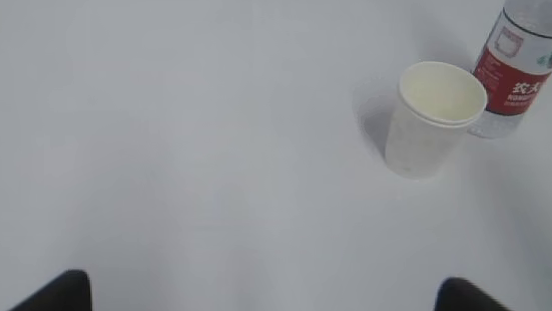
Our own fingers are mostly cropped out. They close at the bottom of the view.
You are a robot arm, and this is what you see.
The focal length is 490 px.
How far ahead along the tool axis is the cup at (434, 118) from the TCP?
1. 76 centimetres
2. 45 centimetres
3. 27 centimetres
4. 16 centimetres
=> 3
teleop check: sideways distance from claw to the cup at (434, 118)?
1. right: 13 centimetres
2. left: 13 centimetres
=> 1
